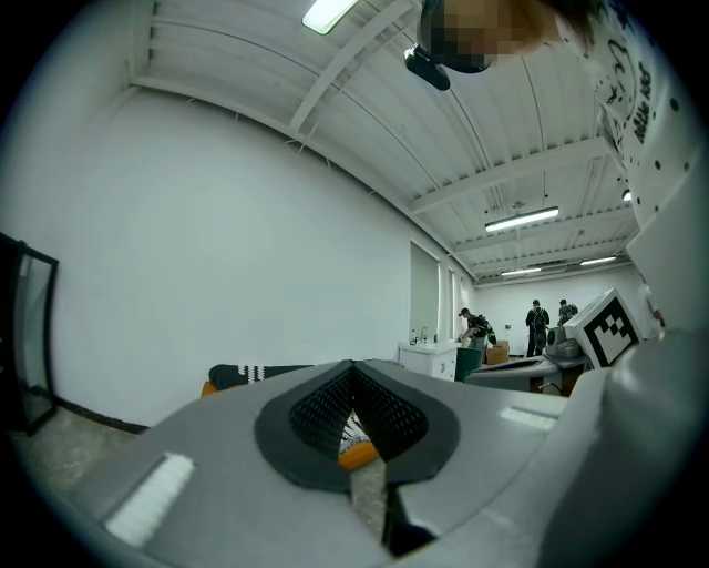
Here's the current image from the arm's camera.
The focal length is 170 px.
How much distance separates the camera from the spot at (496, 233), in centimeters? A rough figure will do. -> It's 286 cm away.
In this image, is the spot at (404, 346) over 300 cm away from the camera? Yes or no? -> no
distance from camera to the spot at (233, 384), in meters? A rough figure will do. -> Looks like 0.81 m.
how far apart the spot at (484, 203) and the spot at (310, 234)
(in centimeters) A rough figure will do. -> I'd say 265 cm.
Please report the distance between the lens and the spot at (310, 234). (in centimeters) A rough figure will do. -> Looks like 144 cm.
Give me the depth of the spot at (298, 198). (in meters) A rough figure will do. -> 1.39 m, roughly.
